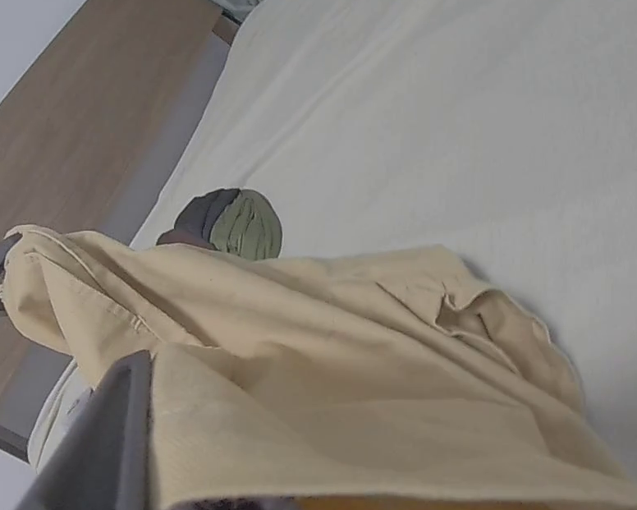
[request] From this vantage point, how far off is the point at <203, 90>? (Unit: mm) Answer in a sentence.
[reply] The range from the camera to the point at <203, 90> is 1232mm.
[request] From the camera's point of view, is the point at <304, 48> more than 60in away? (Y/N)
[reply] N.
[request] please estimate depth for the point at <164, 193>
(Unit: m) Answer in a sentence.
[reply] Looking through the camera, the point at <164, 193> is about 0.976m away.
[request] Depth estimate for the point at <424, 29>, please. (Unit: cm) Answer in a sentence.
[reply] The point at <424, 29> sits 53.3cm from the camera.
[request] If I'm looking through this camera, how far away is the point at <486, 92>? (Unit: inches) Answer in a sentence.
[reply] Along the camera's viewing axis, the point at <486, 92> is 16.2in out.
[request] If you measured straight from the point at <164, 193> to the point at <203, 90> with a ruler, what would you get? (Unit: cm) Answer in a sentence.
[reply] Measured in 3D, the distance from the point at <164, 193> to the point at <203, 90> is 44.7cm.
